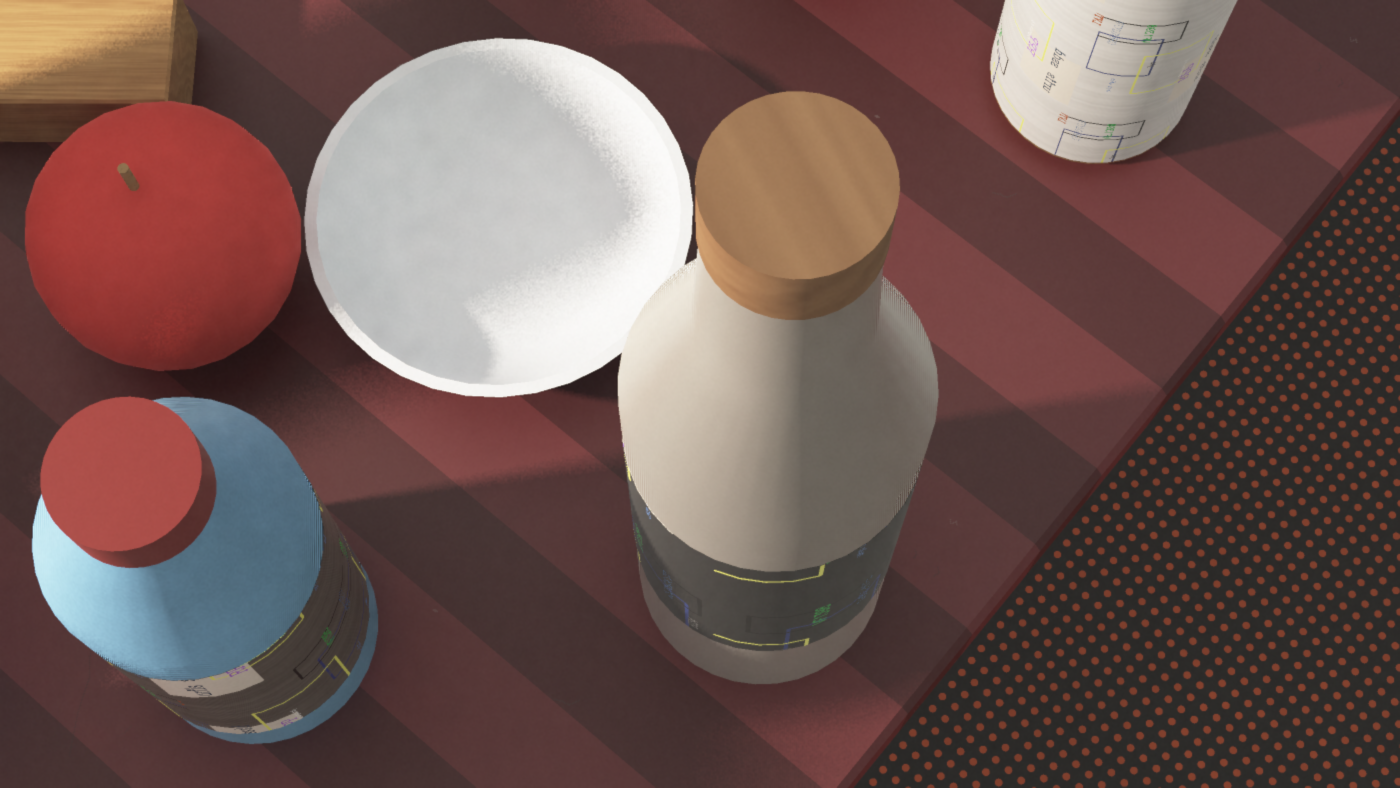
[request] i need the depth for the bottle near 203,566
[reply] The bottle near 203,566 sits about 42.2cm away.
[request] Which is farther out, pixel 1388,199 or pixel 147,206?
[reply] It would be pixel 1388,199.
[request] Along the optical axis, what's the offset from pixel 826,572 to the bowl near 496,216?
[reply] 13.6cm farther.
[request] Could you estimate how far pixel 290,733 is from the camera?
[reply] That's 52.0cm.
